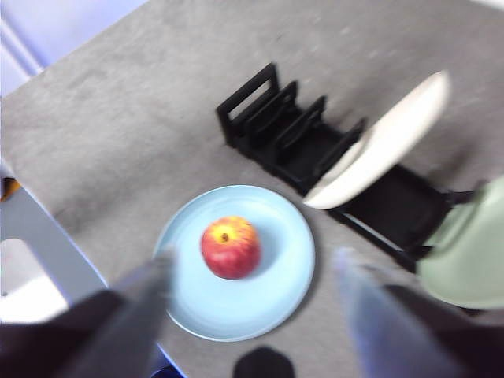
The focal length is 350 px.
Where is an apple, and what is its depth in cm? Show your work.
Position in the image: (230, 246)
Edges: (226, 217), (234, 278)
Apparent size = sqrt((234 - 226)^2 + (278 - 217)^2) = 62 px
Real size: about 7.0 cm
Depth = focal length * real size / apparent size = 350 * 7.0 / 62 = 39.5 cm
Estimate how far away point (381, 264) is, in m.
0.434
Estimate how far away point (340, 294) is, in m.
0.422
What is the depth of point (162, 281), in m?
0.113
